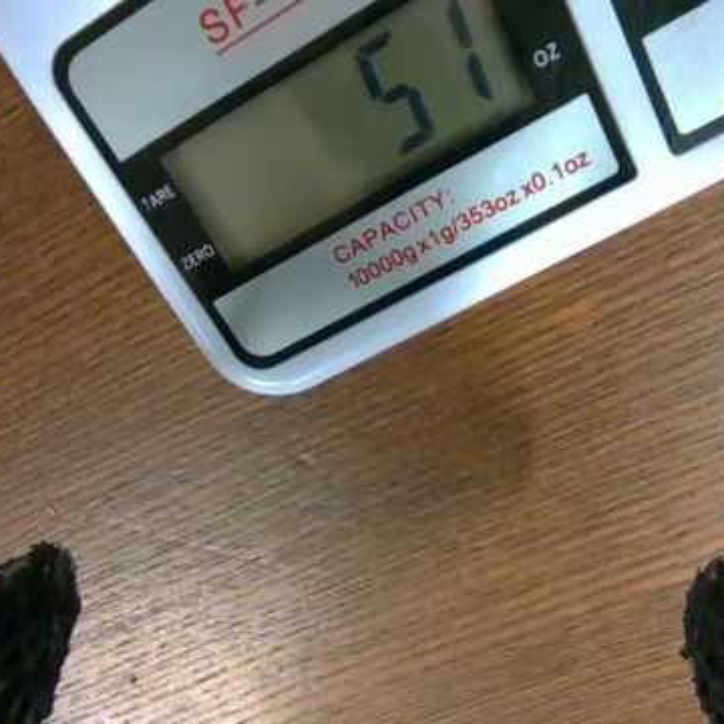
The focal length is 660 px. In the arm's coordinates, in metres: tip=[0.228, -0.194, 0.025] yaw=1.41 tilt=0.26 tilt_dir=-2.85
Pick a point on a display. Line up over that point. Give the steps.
Display: pixel (354, 129)
Going straight down, the gripper lands at: (409, 498)
Offset right in the picture ≈ -0.008 m
Offset up in the picture ≈ 0.066 m
Picture right, in the arm's axes = (cos(yaw), sin(yaw)) = (cos(1.41), sin(1.41)) = (0.160, 0.987)
Picture up, in the arm's axes = (-sin(yaw), cos(yaw)) = (-0.987, 0.160)
Move = offset right × picture right + offset up × picture up = -0.008 × (0.160, 0.987) + 0.066 × (-0.987, 0.160) = (-0.066, 0.003) m
New position = tip + move = (0.228, -0.194) + (-0.066, 0.003) = (0.162, -0.191) m
Length of the move = √((-0.066)² + 0.003²) = 0.066 m
Already lined up (within 0.02 m)? 0.066 ≥ 0.02, so no
